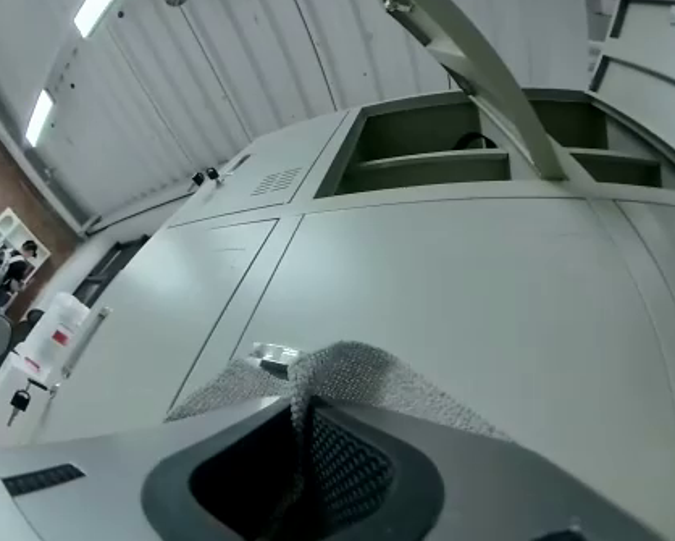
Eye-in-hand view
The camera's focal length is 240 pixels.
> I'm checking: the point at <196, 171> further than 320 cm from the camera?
No
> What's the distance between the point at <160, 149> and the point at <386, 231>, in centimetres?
268.9 cm
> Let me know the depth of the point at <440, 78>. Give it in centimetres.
123.2 cm
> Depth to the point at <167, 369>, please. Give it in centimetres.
15.2 cm
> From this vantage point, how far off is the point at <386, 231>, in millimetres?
194 mm
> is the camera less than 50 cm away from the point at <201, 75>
No
